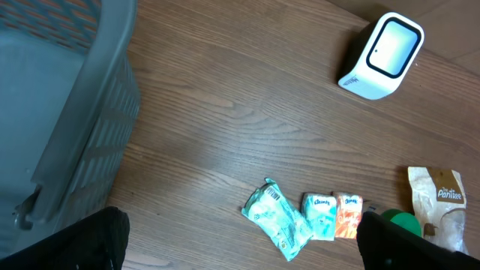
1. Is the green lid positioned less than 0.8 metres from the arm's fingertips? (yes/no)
yes
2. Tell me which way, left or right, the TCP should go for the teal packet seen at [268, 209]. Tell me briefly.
Confirmed: right.
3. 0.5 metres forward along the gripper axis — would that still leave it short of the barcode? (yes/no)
no
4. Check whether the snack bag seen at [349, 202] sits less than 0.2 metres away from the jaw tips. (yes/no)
no
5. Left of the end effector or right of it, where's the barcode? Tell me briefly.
Right, as far as I can tell.
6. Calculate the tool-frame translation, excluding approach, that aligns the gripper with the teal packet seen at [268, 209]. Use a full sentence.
The gripper should go 0.047 metres to the right and 0.218 metres down.
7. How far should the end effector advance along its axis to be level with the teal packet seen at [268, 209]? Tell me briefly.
0.241 metres along the approach axis.
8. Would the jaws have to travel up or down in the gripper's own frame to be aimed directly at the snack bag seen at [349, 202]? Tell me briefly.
You'd move down.
